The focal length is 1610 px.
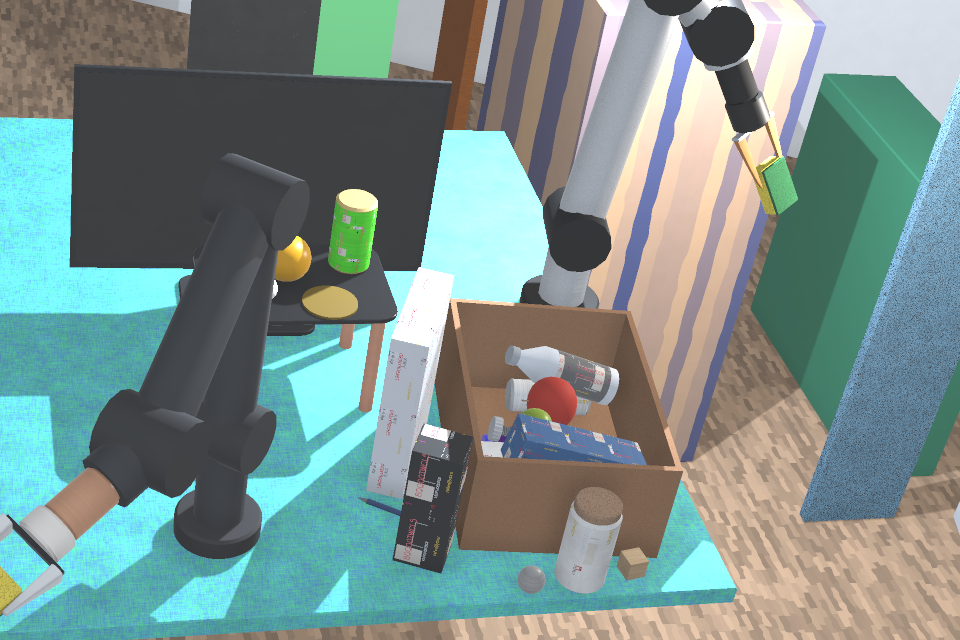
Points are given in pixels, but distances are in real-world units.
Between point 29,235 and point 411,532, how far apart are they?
998 mm

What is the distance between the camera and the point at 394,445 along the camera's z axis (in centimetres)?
235.7

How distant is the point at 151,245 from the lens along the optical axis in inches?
103.69

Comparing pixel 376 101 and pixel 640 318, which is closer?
pixel 376 101

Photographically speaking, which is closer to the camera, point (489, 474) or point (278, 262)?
point (489, 474)

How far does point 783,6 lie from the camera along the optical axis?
11.445 feet

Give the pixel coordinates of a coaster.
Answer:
[330,302]

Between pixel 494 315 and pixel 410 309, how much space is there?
0.293 meters

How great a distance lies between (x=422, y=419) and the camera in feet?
8.045

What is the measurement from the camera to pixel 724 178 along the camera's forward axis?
361.9cm

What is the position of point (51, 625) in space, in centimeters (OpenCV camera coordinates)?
(-55.8, 39.8, 209.5)

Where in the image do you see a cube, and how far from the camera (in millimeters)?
(632, 563), 2332 millimeters

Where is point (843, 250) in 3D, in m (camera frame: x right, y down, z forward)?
(0.960, -0.184, 4.248)

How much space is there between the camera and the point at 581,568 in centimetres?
227.4

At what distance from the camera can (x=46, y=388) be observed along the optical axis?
2.488 m

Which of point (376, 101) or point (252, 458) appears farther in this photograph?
point (376, 101)

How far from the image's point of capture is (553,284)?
282.9 centimetres

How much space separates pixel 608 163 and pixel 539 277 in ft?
1.032

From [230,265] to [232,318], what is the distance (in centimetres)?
6.4
